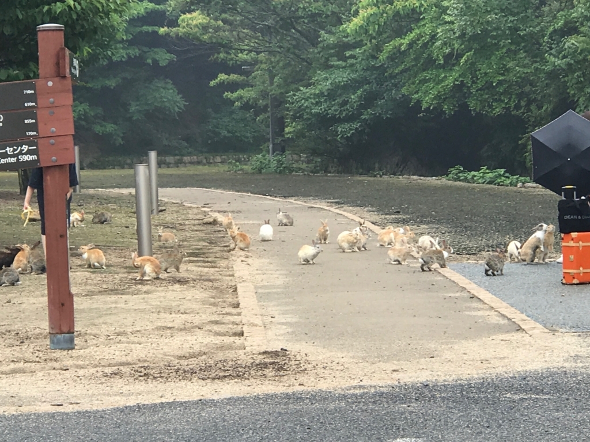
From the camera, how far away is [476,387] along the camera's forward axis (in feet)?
20.4

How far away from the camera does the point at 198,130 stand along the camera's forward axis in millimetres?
63781

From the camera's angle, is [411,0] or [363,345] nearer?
[363,345]

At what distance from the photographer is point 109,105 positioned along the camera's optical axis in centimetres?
5994

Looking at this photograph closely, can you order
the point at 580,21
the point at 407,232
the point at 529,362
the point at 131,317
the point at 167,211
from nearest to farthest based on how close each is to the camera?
1. the point at 529,362
2. the point at 131,317
3. the point at 407,232
4. the point at 167,211
5. the point at 580,21

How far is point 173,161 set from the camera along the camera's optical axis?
60.8m

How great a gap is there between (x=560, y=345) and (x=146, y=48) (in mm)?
53483

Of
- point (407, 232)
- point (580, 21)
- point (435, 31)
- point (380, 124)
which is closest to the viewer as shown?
point (407, 232)

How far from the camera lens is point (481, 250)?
13.7 metres

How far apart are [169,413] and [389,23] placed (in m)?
31.6

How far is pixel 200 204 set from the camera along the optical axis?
25188 mm

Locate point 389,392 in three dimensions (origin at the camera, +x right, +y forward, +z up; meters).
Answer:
(0.61, 6.15, -1.11)

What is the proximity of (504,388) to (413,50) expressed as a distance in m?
29.6

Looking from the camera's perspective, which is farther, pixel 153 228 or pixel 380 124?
pixel 380 124

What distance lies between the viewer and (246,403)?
599 cm

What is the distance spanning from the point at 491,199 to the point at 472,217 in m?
5.22

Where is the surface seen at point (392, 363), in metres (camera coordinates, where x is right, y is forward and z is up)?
(0.72, 7.03, -1.06)

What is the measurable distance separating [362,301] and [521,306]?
160cm

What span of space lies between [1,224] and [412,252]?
8.06 meters

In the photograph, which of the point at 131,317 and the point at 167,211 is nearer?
the point at 131,317

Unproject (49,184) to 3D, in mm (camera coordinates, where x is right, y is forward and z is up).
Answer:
(-2001, 7758, 299)

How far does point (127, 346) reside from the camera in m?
7.74

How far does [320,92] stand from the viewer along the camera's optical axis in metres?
39.3
